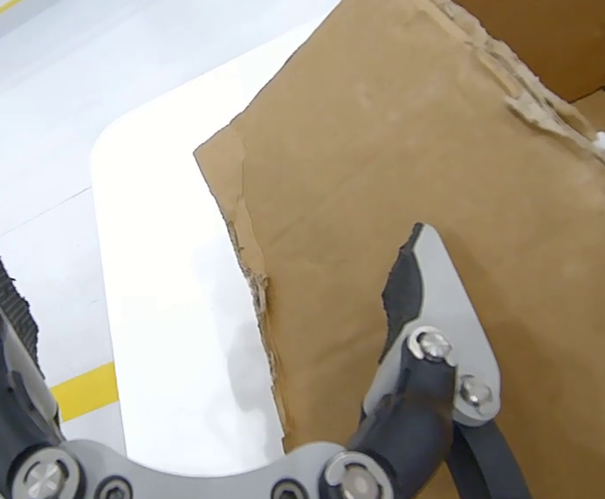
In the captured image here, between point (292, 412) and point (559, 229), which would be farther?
point (292, 412)

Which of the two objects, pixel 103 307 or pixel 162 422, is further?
pixel 103 307

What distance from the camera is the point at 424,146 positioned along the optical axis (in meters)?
0.140

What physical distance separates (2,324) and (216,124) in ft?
1.029

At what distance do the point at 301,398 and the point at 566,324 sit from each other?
0.081m

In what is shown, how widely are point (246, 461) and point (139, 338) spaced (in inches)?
4.14

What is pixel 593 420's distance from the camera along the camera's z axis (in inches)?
4.08

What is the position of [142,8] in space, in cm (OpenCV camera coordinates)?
(-68.3, -107.3, 165.4)

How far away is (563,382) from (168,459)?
21.5cm

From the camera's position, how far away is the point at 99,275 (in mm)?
1123

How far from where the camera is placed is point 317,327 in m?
0.154

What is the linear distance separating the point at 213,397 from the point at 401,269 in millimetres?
183

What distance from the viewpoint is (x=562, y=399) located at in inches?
4.26

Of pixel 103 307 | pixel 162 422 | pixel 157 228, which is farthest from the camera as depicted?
pixel 103 307

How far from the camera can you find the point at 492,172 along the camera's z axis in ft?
0.417

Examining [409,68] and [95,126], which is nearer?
[409,68]

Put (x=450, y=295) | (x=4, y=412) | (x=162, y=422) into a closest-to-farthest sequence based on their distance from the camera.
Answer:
(x=4, y=412), (x=450, y=295), (x=162, y=422)

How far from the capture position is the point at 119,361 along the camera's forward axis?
0.904 ft

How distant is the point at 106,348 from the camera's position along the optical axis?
1.027 metres

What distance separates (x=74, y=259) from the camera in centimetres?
115.6

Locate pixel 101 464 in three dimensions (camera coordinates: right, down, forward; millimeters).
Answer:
(-30, 33, 60)

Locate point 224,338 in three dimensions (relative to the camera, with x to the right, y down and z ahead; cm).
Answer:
(-5.0, 5.8, 27.3)
